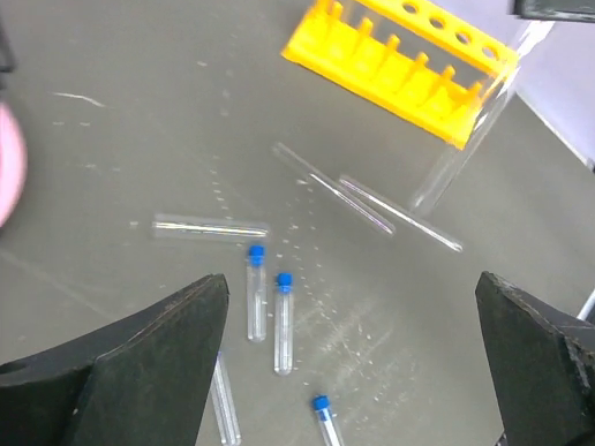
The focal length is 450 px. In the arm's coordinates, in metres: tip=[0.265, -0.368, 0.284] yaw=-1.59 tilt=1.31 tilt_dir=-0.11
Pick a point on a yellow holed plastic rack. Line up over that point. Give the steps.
Yellow holed plastic rack: pixel (339, 51)
Where the gripper would land: (253, 374)
Error right in the image ~ 0.061 m
Error up in the image ~ 0.349 m
Image right, in the arm's axes = (cos(yaw), sin(yaw)) = (cos(-1.59), sin(-1.59)) = (-0.019, -1.000)
Image up, in the arm's axes = (-sin(yaw), cos(yaw)) = (1.000, -0.019)
Move = error right * image right + error up * image up = 0.061 * (-0.019, -1.000) + 0.349 * (1.000, -0.019) = (0.348, -0.068) m
Target = tip + move = (0.265, -0.368) + (0.348, -0.068) = (0.613, -0.436) m
Distance to move = sqrt(0.348**2 + (-0.068)**2) = 0.355 m
Lined up to begin with (within 0.02 m)? 0.355 >= 0.02, so no
